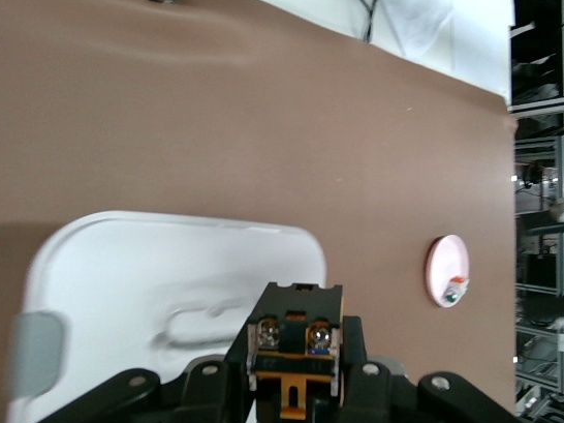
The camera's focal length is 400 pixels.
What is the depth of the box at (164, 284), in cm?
39.0
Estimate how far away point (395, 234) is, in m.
0.883
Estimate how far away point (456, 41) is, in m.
1.087
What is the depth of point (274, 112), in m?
0.664
